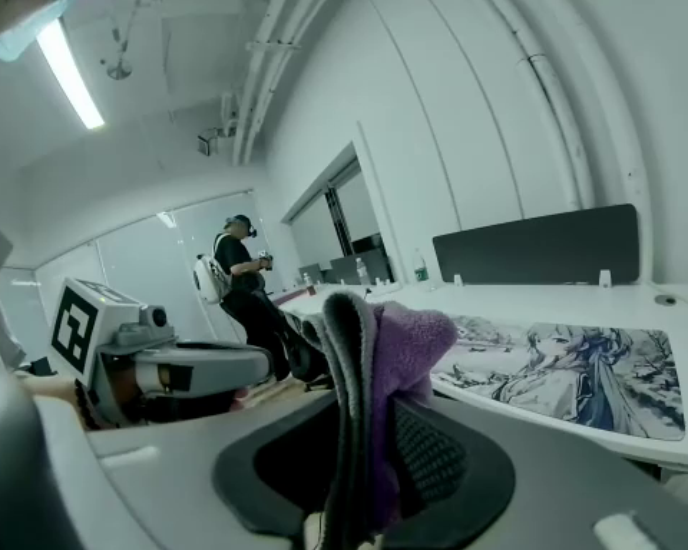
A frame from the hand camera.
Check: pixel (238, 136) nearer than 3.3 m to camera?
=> yes
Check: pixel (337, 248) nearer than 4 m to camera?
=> yes
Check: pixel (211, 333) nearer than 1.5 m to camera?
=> no
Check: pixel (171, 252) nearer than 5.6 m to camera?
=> yes
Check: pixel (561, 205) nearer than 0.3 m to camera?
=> no
